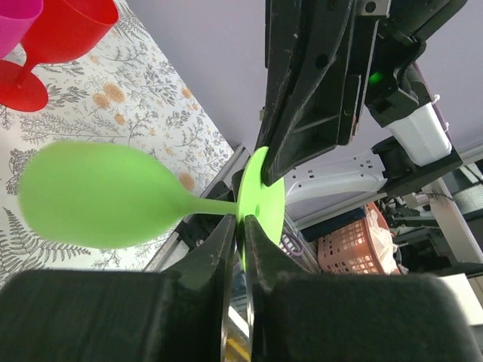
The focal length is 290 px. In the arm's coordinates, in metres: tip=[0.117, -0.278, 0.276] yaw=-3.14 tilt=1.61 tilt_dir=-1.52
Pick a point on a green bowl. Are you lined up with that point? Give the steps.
Green bowl: at (98, 196)
Going straight down, the gripper lands at: (16, 329)
Error right in the image ≈ -0.047 m, ignoring height (the point only appears right of the landing spot because of the viewpoint)
Error up in the image ≈ 0.018 m
Image right, in the arm's axes = (cos(yaw), sin(yaw)) = (cos(-3.14), sin(-3.14)) = (-1.000, -0.002)
Image up, in the arm's axes = (-sin(yaw), cos(yaw)) = (0.002, -1.000)
Move = error right × image right + error up × image up = -0.047 × (-1.000, -0.002) + 0.018 × (0.002, -1.000) = (0.047, -0.018) m
New position = tip + move = (0.117, -0.278) + (0.047, -0.018) = (0.164, -0.296) m
Length of the move = √(0.047² + (-0.018)²) = 0.050 m
Lined up (within 0.02 m)? 0.050 ≥ 0.02, so no
